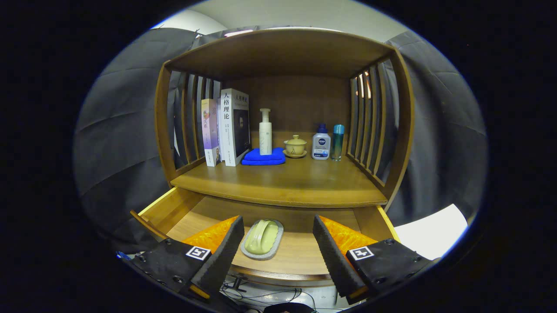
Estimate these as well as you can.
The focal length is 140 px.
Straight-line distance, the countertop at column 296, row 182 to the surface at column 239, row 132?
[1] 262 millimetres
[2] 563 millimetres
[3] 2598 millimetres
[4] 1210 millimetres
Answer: 1
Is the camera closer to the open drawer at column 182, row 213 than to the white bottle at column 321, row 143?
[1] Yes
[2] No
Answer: 1
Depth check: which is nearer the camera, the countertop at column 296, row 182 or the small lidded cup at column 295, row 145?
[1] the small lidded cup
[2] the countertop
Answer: 2
